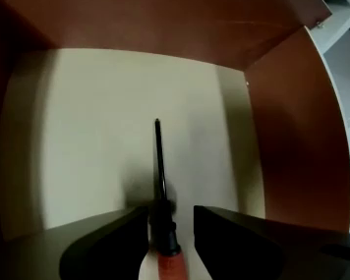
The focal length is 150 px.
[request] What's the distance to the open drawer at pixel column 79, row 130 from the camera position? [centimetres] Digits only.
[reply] 11.0
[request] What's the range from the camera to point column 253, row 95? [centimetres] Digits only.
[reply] 17.0
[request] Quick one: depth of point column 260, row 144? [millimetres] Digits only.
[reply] 163
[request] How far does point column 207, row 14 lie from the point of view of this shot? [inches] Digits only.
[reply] 3.8
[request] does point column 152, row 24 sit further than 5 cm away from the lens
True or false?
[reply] true
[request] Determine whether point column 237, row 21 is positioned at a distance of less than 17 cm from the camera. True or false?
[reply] true
